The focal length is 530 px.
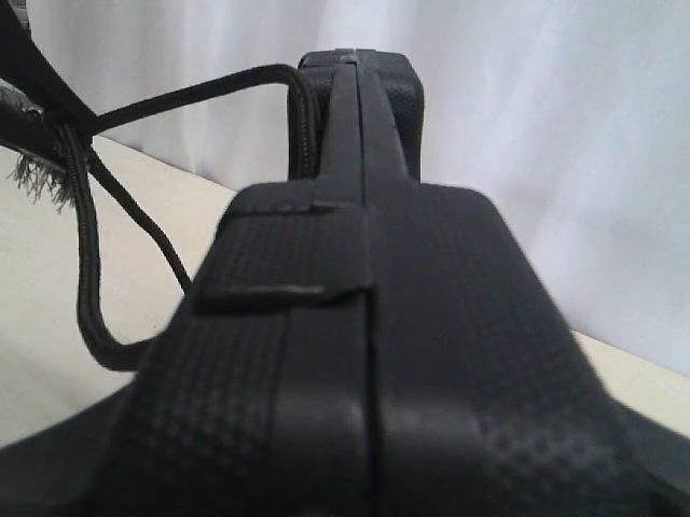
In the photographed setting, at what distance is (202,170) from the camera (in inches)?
25.04

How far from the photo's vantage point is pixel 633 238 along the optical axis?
0.471m

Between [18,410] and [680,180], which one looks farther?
[680,180]

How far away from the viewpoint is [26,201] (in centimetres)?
50.6

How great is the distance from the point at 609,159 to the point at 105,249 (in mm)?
441

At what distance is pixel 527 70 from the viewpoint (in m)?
0.457

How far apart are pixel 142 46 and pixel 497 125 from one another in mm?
399

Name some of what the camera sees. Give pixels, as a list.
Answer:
- black cord (82, 248)

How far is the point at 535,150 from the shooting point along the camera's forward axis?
47.7cm

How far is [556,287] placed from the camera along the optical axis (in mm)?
515

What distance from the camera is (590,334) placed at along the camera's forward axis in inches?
20.41

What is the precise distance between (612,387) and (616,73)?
0.258m

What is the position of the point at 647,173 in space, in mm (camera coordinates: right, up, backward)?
(254, 52, -448)

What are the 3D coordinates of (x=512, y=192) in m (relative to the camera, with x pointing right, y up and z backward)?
(0.158, 0.041, -0.499)

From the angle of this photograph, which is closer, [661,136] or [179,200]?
[661,136]

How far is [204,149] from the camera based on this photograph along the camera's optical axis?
0.622 meters

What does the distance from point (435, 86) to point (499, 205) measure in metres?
0.127

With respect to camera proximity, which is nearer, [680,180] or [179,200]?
[680,180]
